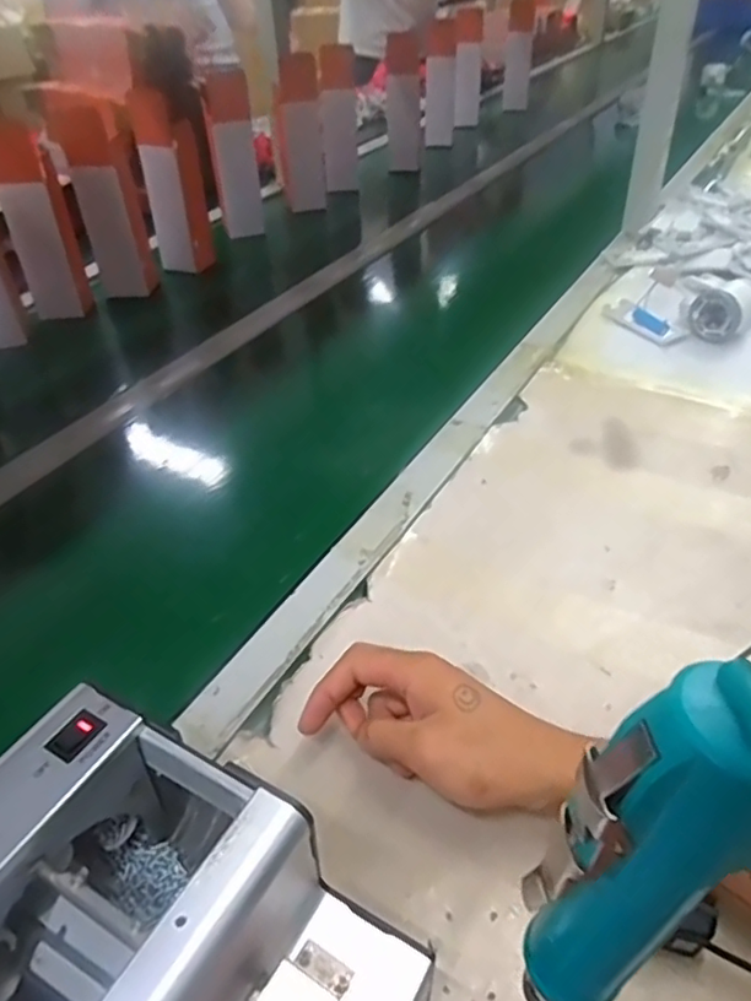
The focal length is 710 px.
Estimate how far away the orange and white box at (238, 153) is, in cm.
110.6
